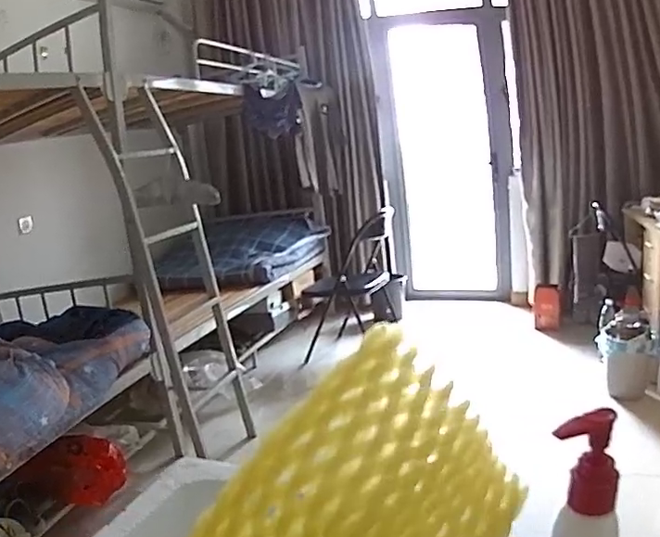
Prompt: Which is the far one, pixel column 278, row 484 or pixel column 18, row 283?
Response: pixel column 18, row 283

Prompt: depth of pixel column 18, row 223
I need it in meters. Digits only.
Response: 2.52

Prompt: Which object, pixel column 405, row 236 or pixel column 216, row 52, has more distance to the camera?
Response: pixel column 405, row 236

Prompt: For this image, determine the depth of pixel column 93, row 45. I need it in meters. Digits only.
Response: 3.01

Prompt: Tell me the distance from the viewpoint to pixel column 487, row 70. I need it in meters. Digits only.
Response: 3.51

